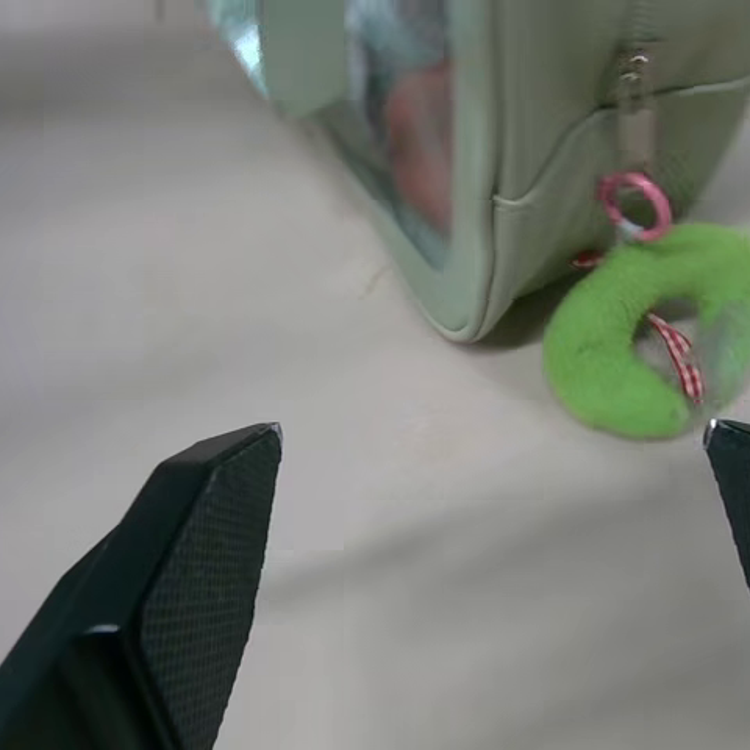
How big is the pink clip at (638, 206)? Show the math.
Real size ≈ 2.2 cm
Edges: (622, 174), (655, 240)
Size in the image = √((655 - 622)² + (240 - 174)²) = 74 px
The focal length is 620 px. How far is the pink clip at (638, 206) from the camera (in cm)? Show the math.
Distance from the camera = focal length · real size / size in the image = 620 · 2.2 / 74 = 18.4 cm
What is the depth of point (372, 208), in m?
0.227
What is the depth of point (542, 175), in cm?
15.4
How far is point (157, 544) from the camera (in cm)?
6.3
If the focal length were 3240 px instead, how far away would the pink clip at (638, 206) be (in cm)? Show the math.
Distance from the camera = focal length · real size / size in the image = 3240 · 2.2 / 74 = 96.3 cm
